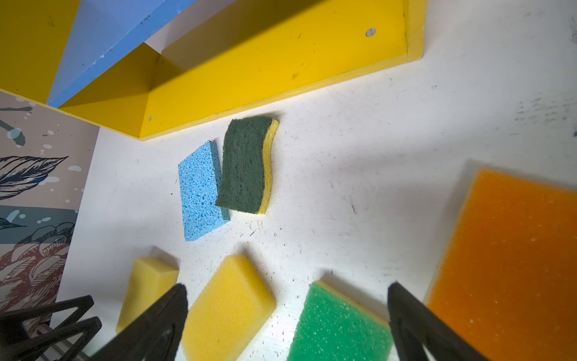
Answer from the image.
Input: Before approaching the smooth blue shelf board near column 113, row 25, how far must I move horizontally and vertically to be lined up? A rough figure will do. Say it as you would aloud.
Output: Left by nineteen centimetres / up by thirteen centimetres
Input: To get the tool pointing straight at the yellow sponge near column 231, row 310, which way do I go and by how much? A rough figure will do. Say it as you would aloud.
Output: Left by six centimetres / down by twelve centimetres
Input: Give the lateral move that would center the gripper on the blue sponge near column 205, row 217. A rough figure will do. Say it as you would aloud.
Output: Left by eleven centimetres
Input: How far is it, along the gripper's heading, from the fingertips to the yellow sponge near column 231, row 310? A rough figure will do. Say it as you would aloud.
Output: Seven centimetres
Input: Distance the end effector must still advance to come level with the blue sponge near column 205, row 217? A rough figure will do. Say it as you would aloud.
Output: Sixteen centimetres
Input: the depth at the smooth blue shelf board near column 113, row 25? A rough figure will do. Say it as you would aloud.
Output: Twenty-one centimetres
